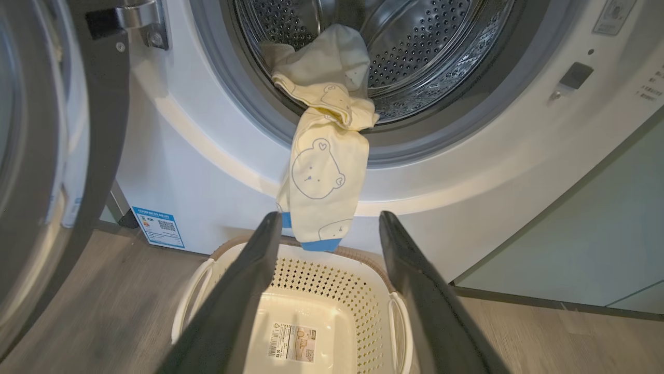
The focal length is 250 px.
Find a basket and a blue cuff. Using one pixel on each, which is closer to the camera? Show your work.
Basket: at (330, 322), depth ≈ 47.4 cm
Blue cuff: at (321, 245), depth ≈ 38.4 cm
Compare the depths: 38.4 < 47.4
Closer: blue cuff
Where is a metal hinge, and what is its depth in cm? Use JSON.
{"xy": [139, 16], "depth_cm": 19.8}
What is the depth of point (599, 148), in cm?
25.9
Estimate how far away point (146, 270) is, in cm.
48.5
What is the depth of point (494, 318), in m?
0.56
